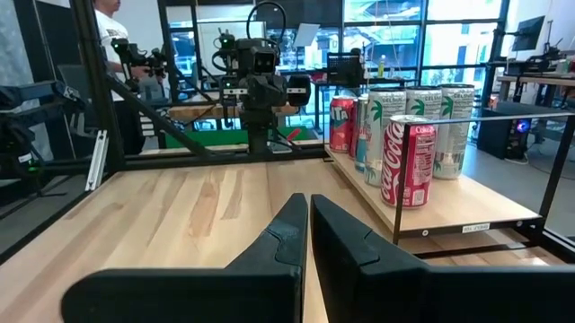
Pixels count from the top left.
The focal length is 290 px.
The surface at (184, 35) further away than the surface at (353, 115)? Yes or no?
=> Yes.
Work out how far the surface at (353, 115) is from the surface at (119, 231). In inches, please.
=> 18.6 inches.
At what distance from the camera does the surface at (119, 231) appear? In inches, please.
=> 16.7 inches.
the surface at (113, 288) vs the surface at (30, 42), which is further away
=> The surface at (30, 42).
Is the surface at (58, 273) more in the foreground than the surface at (543, 99)? Yes or no?
=> Yes.
